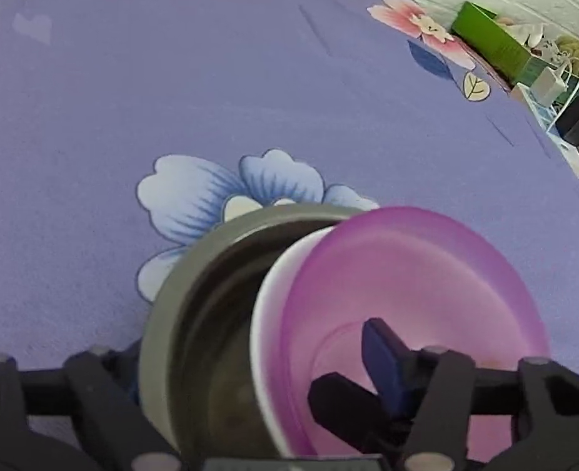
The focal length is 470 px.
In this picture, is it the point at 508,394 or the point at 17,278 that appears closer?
the point at 508,394

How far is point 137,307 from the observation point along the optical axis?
171 mm

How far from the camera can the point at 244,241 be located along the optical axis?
0.493 ft

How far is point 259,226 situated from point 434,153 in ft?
0.667

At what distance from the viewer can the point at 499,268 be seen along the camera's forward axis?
0.530 ft

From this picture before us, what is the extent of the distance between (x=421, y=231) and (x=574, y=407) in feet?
0.294

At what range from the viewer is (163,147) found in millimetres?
229

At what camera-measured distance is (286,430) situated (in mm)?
102

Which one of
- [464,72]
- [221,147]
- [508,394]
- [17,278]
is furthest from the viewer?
[464,72]

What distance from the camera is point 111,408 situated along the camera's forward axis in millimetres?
75

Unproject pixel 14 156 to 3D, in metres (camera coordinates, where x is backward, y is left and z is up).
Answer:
(-0.191, 0.130, 0.036)

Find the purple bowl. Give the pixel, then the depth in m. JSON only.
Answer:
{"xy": [412, 294], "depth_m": 0.170}

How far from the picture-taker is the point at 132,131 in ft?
0.752

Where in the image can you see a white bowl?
(265,301)

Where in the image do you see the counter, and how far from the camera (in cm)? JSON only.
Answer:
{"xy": [93, 82], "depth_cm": 24.3}

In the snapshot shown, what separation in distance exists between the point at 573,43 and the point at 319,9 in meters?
0.670

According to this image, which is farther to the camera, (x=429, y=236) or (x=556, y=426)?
(x=429, y=236)

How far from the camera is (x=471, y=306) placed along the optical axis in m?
0.166

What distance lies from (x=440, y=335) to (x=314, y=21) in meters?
0.328

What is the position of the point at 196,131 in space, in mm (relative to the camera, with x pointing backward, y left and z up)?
(-246, 51, 56)

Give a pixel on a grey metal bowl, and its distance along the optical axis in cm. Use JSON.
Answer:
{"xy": [181, 301], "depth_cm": 12.8}
